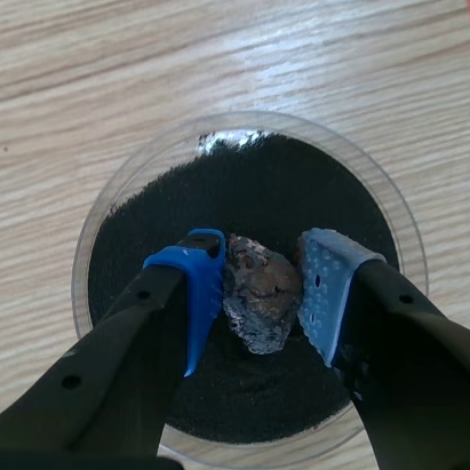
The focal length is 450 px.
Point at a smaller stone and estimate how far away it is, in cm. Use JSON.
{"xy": [261, 301], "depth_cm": 14.1}
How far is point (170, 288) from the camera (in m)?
0.108
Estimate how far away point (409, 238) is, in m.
0.131
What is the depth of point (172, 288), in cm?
10.8
